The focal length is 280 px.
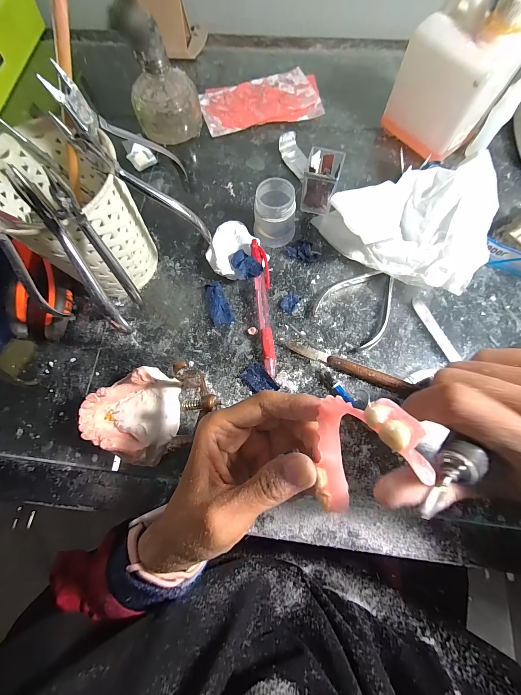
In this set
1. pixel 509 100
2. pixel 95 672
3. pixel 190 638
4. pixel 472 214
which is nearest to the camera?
pixel 95 672

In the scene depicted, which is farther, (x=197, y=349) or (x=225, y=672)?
(x=197, y=349)

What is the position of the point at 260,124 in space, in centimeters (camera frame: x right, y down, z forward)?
(0.0, -27.9, 35.3)

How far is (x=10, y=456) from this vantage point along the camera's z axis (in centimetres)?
24.8

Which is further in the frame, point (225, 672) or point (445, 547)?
point (445, 547)

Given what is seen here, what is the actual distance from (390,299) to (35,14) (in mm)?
633

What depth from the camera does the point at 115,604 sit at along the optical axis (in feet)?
0.743

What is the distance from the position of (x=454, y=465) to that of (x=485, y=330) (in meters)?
0.212

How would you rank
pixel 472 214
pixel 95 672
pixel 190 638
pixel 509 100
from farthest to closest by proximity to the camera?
pixel 509 100 > pixel 472 214 > pixel 190 638 > pixel 95 672

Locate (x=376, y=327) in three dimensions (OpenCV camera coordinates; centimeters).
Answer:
(11.2, -1.9, 27.2)

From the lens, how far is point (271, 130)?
1.162 feet

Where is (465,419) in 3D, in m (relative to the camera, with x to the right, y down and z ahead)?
(0.087, 0.031, 0.120)

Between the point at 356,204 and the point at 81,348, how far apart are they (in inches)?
11.32

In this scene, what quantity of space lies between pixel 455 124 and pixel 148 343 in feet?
1.242

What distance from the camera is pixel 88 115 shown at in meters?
0.197

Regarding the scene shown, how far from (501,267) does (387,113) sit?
215mm

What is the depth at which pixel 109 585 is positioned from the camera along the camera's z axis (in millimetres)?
229

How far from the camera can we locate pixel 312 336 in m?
0.272

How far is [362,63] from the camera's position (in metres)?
0.382

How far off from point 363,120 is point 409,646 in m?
0.558

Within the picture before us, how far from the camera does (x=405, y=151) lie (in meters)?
0.336

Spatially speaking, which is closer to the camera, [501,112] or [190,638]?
[190,638]

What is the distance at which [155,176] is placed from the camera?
34.4 cm
